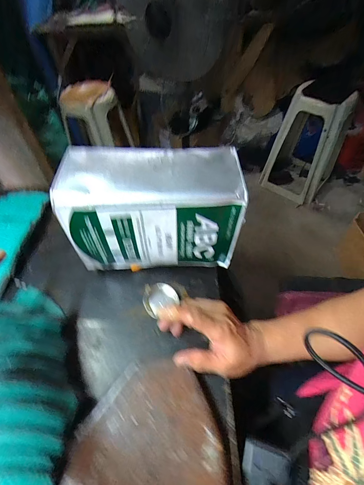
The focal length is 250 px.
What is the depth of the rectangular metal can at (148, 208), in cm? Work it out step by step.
Edges: (51, 204), (248, 205)
Actual span ≈ 28.3 cm
Span in the image = √((248 − 51)² + (205 − 204)²) = 197 px
Depth = focal length × actual span / span in the image = 250 × 28.3 / 197 = 35.9 cm
